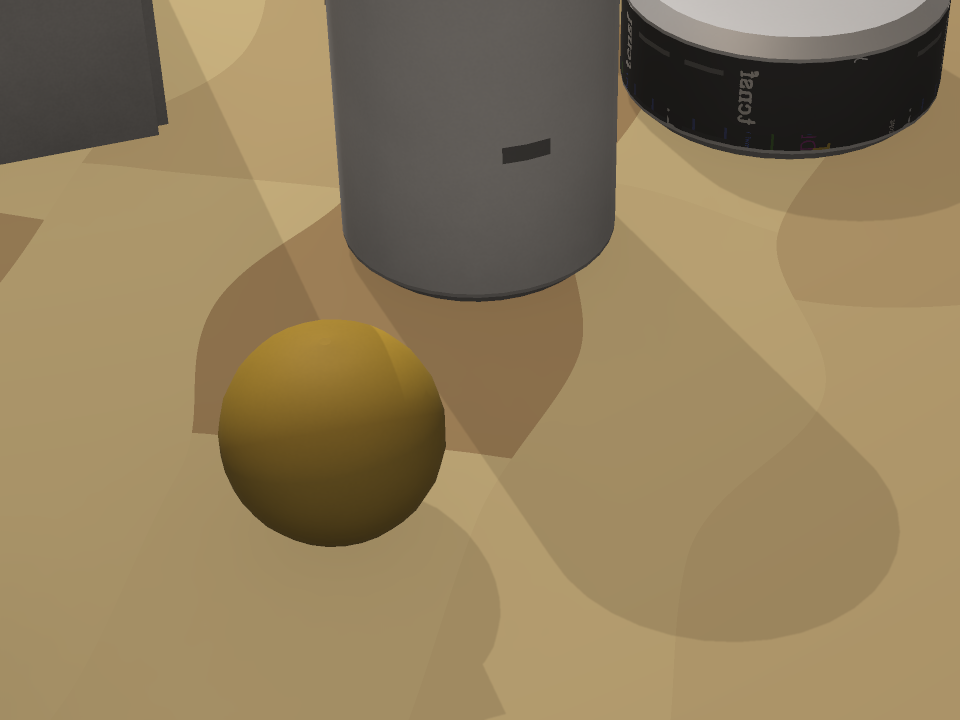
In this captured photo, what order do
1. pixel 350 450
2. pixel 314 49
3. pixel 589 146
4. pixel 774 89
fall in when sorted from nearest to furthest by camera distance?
1. pixel 350 450
2. pixel 589 146
3. pixel 774 89
4. pixel 314 49

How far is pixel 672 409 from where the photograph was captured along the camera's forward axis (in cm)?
44.1

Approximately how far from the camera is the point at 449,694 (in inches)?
14.81

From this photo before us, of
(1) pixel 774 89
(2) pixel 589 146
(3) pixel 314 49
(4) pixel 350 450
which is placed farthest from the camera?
(3) pixel 314 49

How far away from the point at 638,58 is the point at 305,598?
0.641 feet

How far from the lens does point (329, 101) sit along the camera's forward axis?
1.802 ft

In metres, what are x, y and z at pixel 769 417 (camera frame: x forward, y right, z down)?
(0.438, 0.062, 0.012)

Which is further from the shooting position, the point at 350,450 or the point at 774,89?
the point at 774,89

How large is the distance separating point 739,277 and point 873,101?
0.218 ft

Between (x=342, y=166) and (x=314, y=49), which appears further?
(x=314, y=49)

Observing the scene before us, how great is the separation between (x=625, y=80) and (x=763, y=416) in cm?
13.6

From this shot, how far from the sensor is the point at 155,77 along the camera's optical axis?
53.3 centimetres

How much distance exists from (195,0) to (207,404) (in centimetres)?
19.2

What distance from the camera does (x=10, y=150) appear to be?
526mm

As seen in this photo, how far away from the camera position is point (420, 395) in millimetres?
390

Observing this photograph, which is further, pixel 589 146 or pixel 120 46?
pixel 120 46

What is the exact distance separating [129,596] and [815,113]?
0.708 ft

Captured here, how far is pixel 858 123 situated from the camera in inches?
20.19

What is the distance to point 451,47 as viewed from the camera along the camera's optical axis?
0.430 meters

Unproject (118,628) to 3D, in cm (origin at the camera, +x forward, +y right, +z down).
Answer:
(39.2, -6.9, 5.2)

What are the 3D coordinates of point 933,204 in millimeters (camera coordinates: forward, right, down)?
(503, 112, -38)

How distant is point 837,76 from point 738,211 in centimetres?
4.1

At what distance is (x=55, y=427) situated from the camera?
44.1 centimetres
